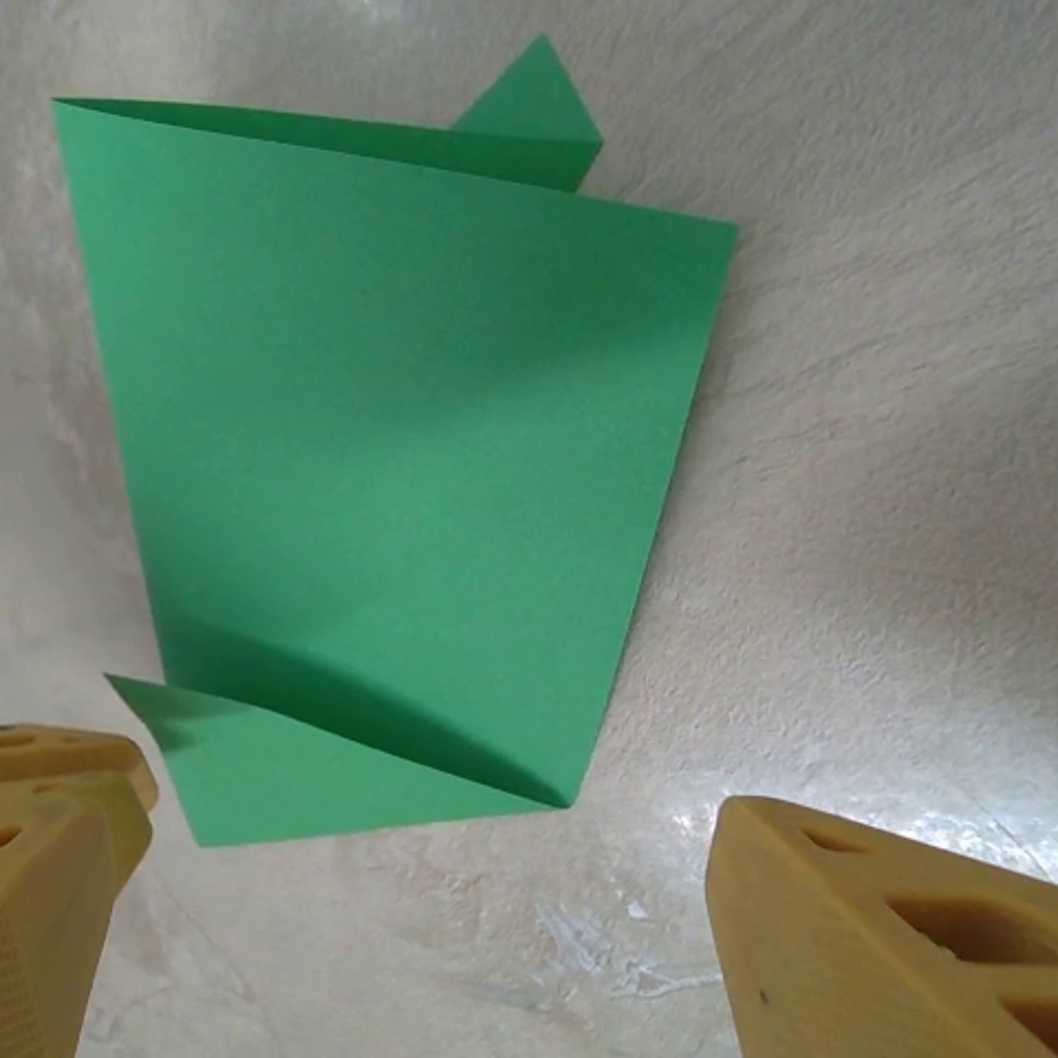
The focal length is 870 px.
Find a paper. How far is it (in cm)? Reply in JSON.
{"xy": [402, 362], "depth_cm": 13.3}
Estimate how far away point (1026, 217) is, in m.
0.09
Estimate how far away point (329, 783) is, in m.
0.18
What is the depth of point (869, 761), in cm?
11.5
